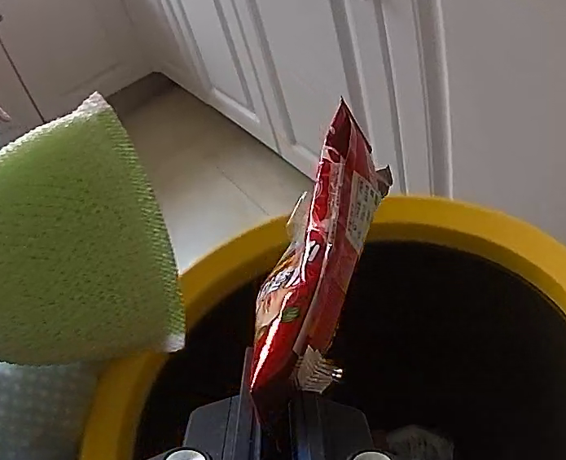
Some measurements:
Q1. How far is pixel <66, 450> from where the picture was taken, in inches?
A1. 8.4 inches

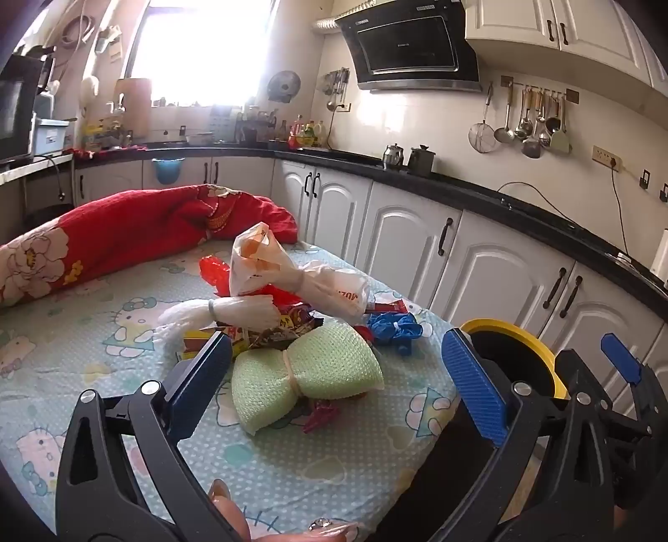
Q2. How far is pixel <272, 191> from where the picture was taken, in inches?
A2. 63.6 inches

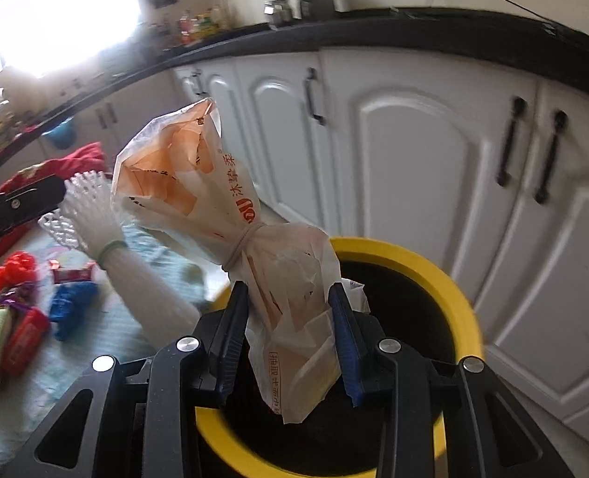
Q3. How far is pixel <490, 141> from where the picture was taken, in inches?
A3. 11.9 inches

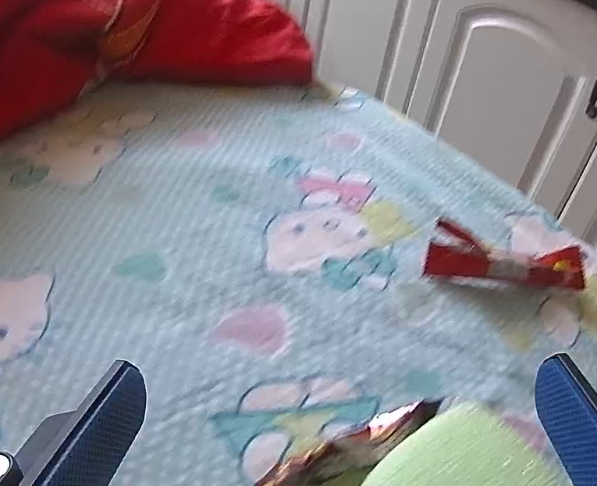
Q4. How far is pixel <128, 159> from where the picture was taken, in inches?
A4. 12.4 inches

